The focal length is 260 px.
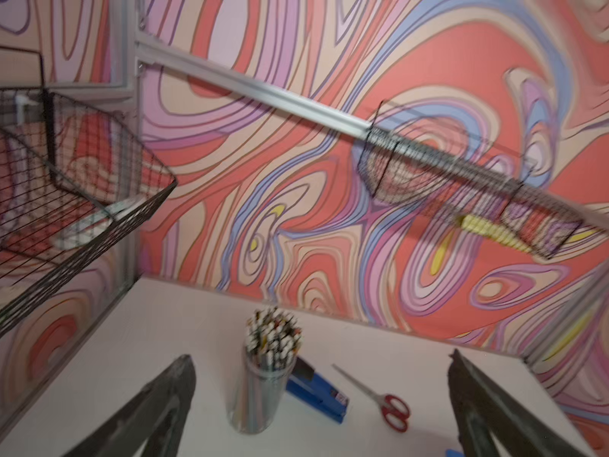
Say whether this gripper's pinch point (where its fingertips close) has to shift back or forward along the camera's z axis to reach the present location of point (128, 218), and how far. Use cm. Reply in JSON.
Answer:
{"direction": "forward", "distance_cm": 15.9}

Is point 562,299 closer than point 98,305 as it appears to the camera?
No

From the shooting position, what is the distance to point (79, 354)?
0.457 m

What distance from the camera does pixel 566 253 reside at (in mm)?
655

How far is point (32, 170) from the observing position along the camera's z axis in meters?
0.325

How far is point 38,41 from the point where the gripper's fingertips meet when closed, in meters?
0.443

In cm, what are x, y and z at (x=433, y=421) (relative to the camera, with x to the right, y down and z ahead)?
(27.3, 38.0, 52.8)

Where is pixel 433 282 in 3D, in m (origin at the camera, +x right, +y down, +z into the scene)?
(0.359, 0.139, 0.692)

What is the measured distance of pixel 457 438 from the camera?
51.0cm

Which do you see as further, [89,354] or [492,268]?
[492,268]

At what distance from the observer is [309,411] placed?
0.479m

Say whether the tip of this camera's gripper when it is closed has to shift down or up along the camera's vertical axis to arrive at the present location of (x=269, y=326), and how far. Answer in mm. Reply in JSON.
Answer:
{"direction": "down", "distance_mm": 79}

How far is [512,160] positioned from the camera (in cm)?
55.2

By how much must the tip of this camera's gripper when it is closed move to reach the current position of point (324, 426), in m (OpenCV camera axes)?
(0.031, 0.285, 0.369)

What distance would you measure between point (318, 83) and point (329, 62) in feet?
0.124

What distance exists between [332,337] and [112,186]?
0.566 m

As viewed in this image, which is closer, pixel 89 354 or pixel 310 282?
pixel 89 354

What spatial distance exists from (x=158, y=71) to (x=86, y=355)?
1.567 feet

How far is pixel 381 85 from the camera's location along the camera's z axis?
19.57 inches

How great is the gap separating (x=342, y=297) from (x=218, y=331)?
324mm

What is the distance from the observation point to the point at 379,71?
1.598ft

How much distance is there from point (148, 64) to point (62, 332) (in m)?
0.474

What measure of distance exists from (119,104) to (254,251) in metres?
0.368

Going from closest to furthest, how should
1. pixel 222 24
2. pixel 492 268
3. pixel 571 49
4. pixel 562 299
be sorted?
pixel 222 24, pixel 571 49, pixel 492 268, pixel 562 299

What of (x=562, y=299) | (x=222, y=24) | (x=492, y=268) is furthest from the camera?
(x=562, y=299)

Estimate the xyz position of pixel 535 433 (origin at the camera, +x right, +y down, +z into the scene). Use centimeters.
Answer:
(5.7, 4.8, 6.1)

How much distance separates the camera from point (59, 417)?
38.3 centimetres
